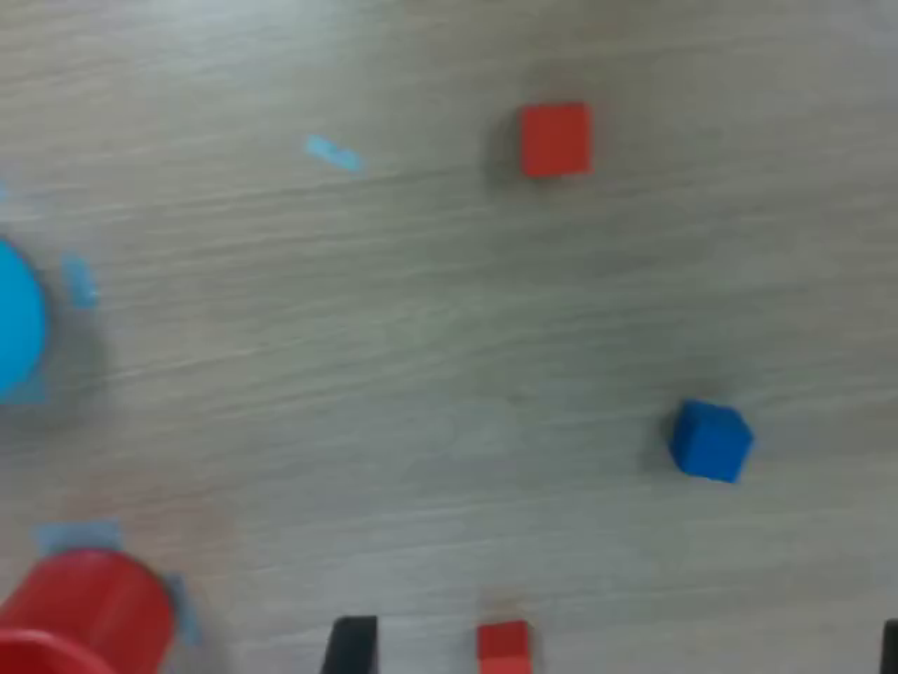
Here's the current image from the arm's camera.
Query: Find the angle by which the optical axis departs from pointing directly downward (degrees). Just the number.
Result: 21
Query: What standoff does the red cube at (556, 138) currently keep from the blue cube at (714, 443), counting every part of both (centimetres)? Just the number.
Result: 11.9
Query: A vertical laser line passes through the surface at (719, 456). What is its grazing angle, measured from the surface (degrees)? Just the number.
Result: 88
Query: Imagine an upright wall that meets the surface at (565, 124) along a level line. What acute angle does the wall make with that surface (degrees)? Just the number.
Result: 88
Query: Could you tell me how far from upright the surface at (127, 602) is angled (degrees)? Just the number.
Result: 5
